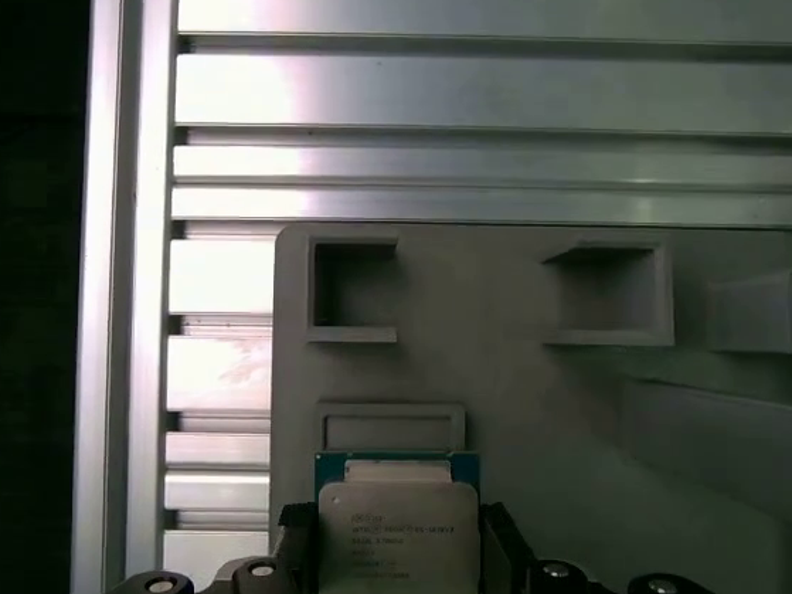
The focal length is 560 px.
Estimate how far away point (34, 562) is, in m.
1.046
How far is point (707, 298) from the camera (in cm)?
22.8
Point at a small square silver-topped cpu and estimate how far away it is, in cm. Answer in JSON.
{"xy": [400, 542], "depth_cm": 14.8}
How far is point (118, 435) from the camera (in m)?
0.232
